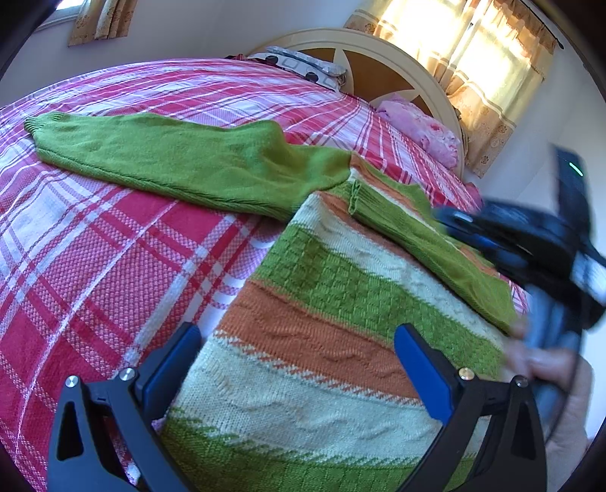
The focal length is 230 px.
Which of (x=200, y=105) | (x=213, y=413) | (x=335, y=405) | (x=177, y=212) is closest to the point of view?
(x=213, y=413)

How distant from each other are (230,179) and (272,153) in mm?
64

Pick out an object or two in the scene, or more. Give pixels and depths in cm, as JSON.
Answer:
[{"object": "round cream headboard", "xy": [378, 68], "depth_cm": 112.0}, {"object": "knitted sweater", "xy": [340, 288], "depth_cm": 13.4}]

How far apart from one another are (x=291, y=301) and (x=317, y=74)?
1.466m

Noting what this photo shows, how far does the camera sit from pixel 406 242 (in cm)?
20.0

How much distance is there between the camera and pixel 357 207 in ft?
0.632

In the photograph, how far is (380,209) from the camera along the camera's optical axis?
0.209 m

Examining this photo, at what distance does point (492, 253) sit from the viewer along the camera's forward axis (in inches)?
6.21

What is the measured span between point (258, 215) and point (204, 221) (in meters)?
0.044

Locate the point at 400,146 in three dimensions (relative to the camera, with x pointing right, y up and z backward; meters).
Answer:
(0.342, 0.365, -0.638)

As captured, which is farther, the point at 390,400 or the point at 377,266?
the point at 377,266

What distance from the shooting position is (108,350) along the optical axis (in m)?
0.070

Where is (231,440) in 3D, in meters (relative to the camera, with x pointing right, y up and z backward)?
(-0.024, -0.069, -0.064)

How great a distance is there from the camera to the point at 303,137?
0.957 ft

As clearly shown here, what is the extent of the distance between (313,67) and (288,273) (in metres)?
1.486

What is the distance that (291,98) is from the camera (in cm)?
46.3

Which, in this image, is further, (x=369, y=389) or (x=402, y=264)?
(x=402, y=264)

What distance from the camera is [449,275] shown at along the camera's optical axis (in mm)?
202
